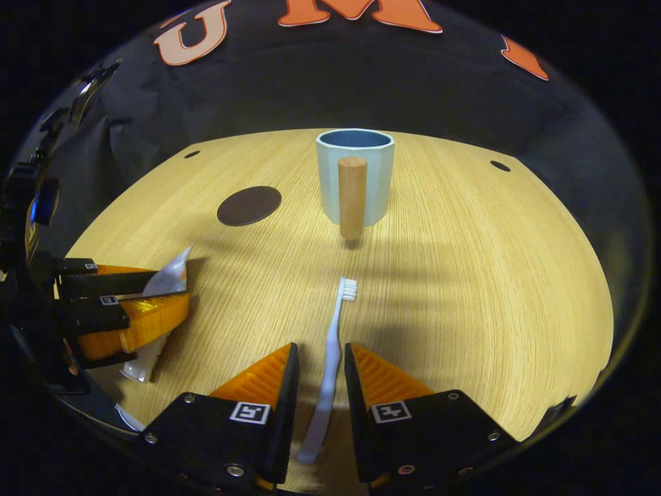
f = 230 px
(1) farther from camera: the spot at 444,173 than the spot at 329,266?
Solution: Yes
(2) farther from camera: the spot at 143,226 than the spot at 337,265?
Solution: Yes
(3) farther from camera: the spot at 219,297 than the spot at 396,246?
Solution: No
